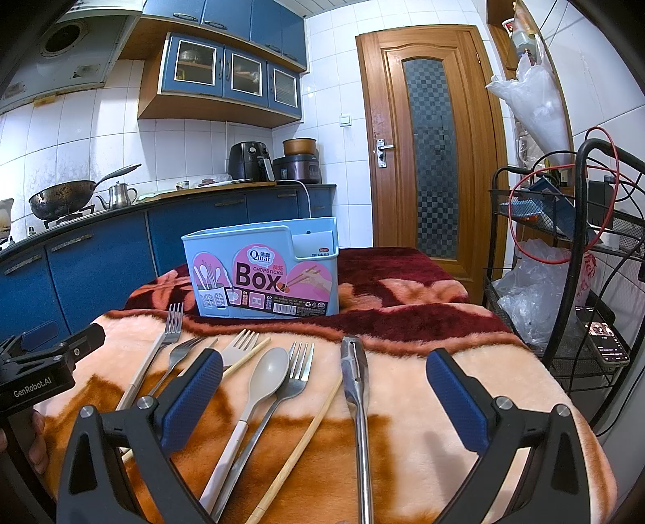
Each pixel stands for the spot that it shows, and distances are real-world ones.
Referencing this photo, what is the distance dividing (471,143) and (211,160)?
1550mm

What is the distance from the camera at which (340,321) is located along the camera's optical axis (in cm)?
26.2

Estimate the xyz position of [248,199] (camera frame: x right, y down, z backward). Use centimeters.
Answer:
(-33.0, -35.9, -102.1)

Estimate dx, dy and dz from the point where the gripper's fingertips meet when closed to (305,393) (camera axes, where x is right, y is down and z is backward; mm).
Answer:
(-14, 46, -38)

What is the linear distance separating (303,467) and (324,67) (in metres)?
2.02

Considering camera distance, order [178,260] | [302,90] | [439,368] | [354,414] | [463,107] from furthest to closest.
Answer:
[302,90]
[463,107]
[178,260]
[354,414]
[439,368]

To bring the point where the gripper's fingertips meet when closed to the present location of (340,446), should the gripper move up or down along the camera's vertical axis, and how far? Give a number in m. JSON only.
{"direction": "down", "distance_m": 0.060}

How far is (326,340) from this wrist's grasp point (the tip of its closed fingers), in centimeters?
10.2

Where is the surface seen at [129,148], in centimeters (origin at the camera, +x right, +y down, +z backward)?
(-99.3, -67.4, -83.7)

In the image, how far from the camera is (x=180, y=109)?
2.985 ft

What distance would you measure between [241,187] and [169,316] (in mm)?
809

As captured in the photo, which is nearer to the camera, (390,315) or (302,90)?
(390,315)

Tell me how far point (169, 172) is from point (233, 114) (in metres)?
0.53

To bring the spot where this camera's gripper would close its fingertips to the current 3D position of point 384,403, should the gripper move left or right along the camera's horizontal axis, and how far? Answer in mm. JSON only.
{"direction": "right", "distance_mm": 41}

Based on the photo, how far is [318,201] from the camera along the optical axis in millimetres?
1500

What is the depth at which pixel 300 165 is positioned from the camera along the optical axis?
1433mm

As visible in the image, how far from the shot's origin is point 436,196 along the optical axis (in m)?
1.26

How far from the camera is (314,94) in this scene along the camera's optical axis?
141.5 cm

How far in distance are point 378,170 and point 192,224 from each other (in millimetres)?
1064

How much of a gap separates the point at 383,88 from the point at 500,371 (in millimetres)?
1578

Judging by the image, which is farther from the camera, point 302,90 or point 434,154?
point 302,90

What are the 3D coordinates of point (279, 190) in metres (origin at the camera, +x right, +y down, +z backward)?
(-0.218, -0.453, -1.184)

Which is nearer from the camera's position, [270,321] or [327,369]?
[327,369]

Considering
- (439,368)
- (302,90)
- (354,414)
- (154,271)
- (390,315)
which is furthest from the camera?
(302,90)

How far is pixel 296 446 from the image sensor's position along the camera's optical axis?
11.9cm

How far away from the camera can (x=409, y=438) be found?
4.67 inches

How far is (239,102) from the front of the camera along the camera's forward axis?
3.455ft
